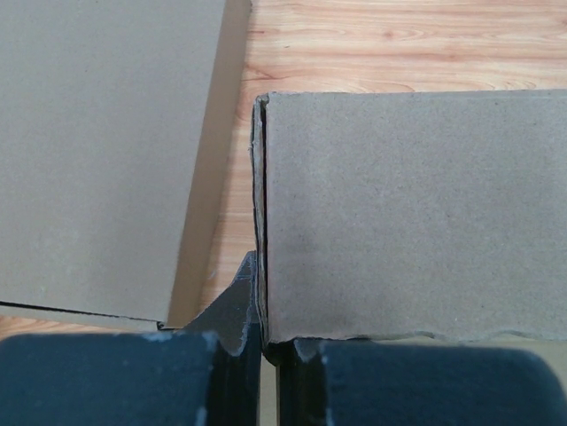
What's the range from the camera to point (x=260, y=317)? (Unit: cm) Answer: about 8.8 cm
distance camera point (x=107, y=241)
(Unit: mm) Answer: about 206 mm
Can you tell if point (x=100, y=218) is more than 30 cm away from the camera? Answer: no
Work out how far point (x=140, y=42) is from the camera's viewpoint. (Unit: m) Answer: about 0.241 m
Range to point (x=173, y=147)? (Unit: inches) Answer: about 8.7 in
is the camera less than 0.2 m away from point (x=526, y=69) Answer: no
